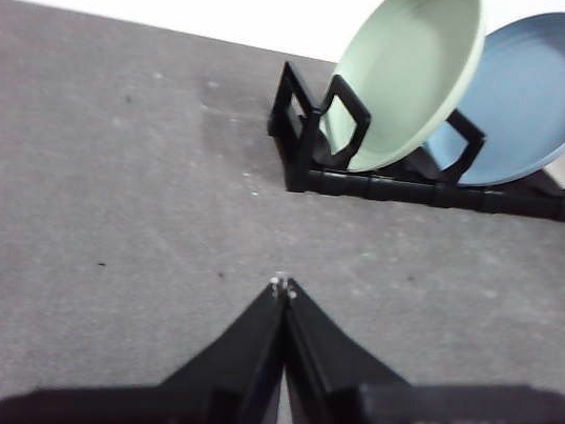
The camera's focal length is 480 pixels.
Okay, the blue plate @ (527, 93) versus the spot at pixel (81, 124): which one's closer to the camera? Return JSON.
Answer: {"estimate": "spot at pixel (81, 124)"}
Can you estimate how far the spot at pixel (274, 367) is from the spot at pixel (81, 124) in millimeters? A rough figure will do. Return JSON.
Answer: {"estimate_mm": 369}
If you measured from the camera, would the green plate @ (409, 65) or the spot at pixel (22, 398) be closer? Return JSON.
Answer: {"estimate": "spot at pixel (22, 398)"}
